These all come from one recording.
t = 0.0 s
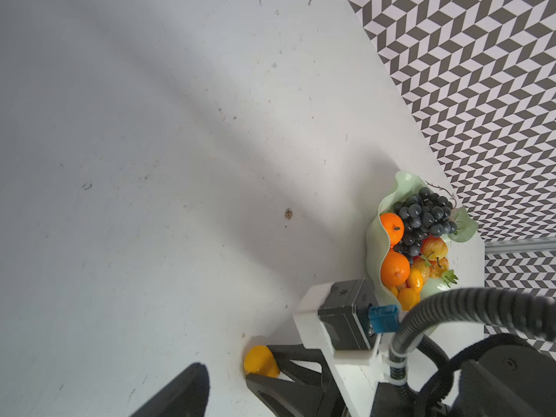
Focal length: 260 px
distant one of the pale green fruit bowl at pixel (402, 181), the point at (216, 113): the pale green fruit bowl at pixel (402, 181)
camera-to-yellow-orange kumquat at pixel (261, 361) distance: 234 millimeters
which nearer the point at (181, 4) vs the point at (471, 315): the point at (471, 315)
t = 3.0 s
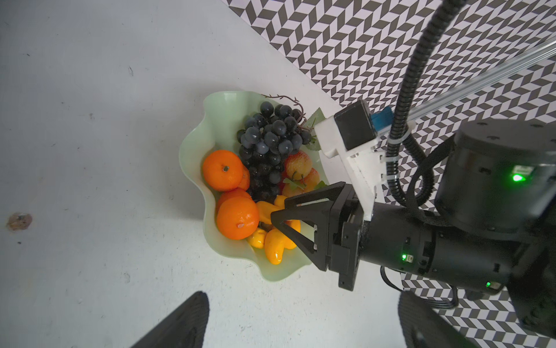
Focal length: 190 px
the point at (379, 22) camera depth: 432 millimeters
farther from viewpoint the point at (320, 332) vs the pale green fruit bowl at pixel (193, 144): the point at (320, 332)
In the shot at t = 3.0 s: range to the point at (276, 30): 417 millimeters
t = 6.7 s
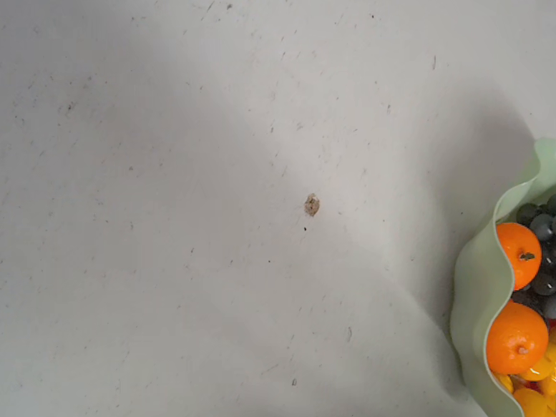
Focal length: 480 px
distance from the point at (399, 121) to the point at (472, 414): 217 millimeters
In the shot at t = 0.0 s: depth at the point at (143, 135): 219 millimeters
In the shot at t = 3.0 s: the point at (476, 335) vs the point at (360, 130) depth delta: 394 millimeters
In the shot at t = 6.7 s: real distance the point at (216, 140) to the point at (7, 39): 97 millimeters
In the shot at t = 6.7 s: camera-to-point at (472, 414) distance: 366 millimeters
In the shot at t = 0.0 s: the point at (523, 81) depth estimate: 413 millimeters
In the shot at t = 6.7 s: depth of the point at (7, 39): 186 millimeters
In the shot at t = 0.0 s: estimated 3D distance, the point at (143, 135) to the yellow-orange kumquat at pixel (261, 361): 203 millimeters
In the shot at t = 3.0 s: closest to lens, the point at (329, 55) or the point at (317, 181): the point at (317, 181)
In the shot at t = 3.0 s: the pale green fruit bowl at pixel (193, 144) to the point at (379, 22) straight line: 484 millimeters
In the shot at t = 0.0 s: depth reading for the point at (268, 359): 238 millimeters
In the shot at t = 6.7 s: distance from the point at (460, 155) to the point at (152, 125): 251 millimeters
